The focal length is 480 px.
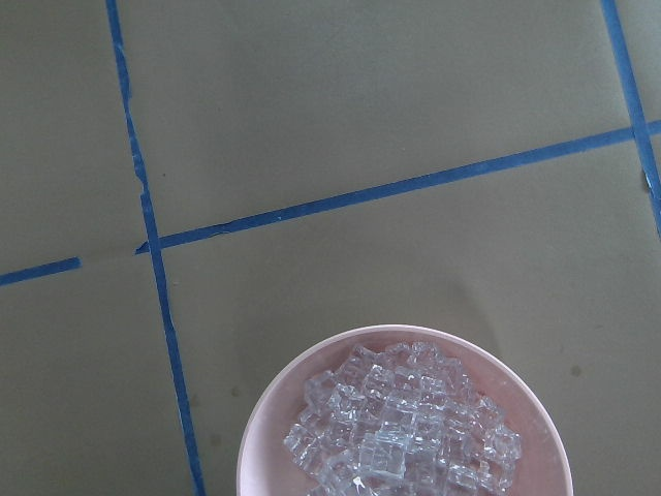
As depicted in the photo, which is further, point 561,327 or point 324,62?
point 324,62

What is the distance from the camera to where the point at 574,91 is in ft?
1.229

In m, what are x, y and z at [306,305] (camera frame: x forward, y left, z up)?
(0.400, 0.021, -0.049)

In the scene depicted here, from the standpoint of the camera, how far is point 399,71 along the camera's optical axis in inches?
15.49

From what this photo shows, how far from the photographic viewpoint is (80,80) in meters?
0.433

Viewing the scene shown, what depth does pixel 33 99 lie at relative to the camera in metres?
0.439

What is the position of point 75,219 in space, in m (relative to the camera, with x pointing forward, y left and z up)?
(0.430, 0.231, 0.024)

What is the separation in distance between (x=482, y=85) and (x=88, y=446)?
1.505 feet

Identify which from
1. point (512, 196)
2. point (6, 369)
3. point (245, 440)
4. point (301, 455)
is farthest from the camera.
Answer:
point (6, 369)

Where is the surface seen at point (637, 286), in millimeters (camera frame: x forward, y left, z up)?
(365, -235, -31)

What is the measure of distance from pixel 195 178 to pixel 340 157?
0.127 meters

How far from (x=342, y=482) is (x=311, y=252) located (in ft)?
0.576

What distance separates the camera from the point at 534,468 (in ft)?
1.038

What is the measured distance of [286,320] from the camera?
402mm

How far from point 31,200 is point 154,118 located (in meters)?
0.139

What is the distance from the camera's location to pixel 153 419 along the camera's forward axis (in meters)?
0.416

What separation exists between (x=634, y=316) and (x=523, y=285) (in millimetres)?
85

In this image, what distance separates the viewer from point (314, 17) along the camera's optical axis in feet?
1.325

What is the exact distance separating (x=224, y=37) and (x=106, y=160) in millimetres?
151

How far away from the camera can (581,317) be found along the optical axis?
370mm

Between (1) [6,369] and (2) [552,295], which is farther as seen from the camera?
(1) [6,369]

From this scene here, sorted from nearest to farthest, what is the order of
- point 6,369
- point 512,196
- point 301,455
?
1. point 301,455
2. point 512,196
3. point 6,369

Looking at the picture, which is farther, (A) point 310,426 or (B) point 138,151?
(B) point 138,151
